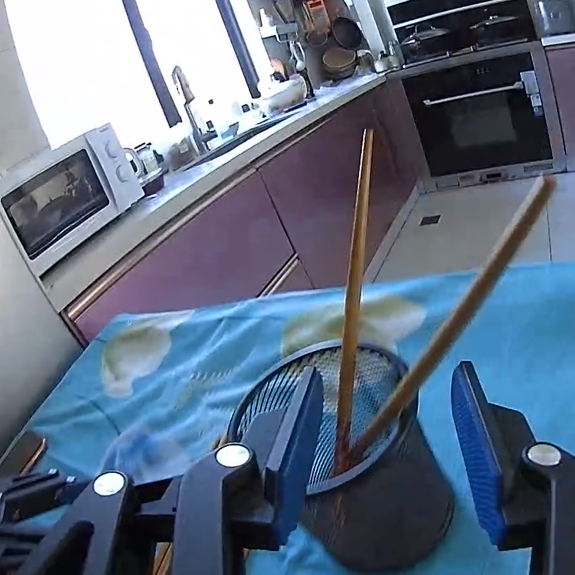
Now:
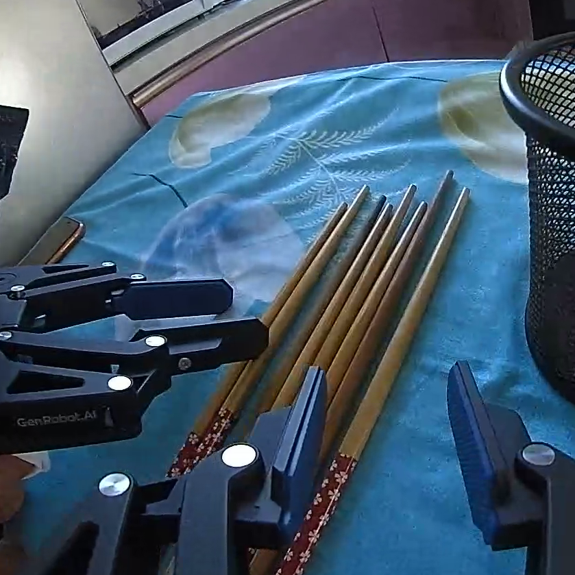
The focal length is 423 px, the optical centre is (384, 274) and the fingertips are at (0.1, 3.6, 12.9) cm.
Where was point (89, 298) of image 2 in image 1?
[47, 495]
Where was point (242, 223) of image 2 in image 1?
[157, 451]
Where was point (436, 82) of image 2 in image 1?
[281, 321]
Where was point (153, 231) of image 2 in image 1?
[99, 453]
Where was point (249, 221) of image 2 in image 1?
[162, 449]
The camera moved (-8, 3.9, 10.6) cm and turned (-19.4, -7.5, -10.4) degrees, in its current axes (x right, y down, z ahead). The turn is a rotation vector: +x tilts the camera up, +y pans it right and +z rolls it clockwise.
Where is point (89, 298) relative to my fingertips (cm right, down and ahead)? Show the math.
In image 1: (47, 495)
Lens distortion: too large to triangulate
Estimated depth ≈ 15.8 cm
Right of the camera ≈ -13.4 cm
Down from the camera ≈ 1.1 cm
From the fingertips = (right, down, depth) - fingertips = (-13.4, 1.1, 15.8) - (0.1, 3.6, 12.9) = (-13.5, -2.5, 2.9) cm
Would closing now pinch that exact spot? no
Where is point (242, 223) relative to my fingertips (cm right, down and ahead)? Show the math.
In image 1: (157, 451)
Lens distortion: too large to triangulate
Estimated depth ≈ 24.7 cm
Right of the camera ≈ -8.7 cm
Down from the camera ≈ -3.2 cm
From the fingertips = (right, down, depth) - fingertips = (-8.7, -3.2, 24.7) - (0.1, 3.6, 12.9) = (-8.8, -6.8, 11.8) cm
Would closing now pinch that exact spot? no
